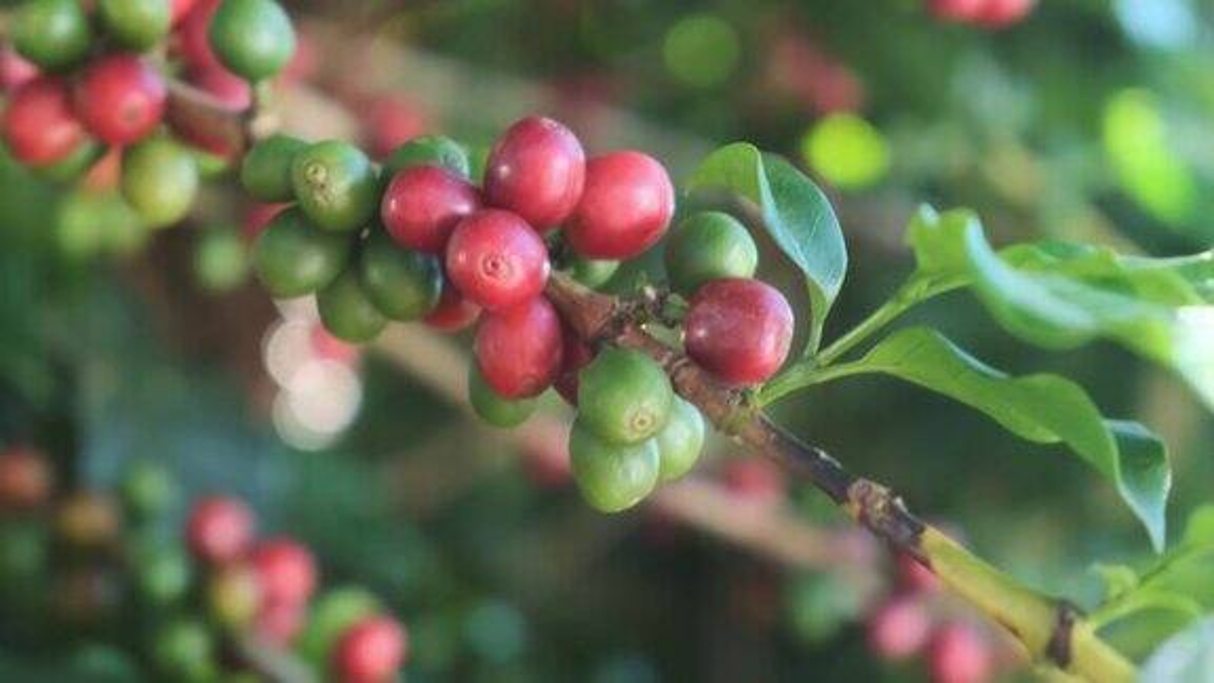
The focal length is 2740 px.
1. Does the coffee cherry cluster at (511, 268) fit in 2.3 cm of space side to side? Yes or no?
No
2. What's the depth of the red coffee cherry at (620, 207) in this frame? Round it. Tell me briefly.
Measured from the camera, the red coffee cherry at (620, 207) is 36 cm away.
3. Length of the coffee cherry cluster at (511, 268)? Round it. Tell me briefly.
The actual length of the coffee cherry cluster at (511, 268) is close to 7 cm.
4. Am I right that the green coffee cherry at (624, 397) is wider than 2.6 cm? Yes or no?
No
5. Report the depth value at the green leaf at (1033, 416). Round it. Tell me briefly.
Seen from the camera, the green leaf at (1033, 416) lies at a depth of 35 cm.
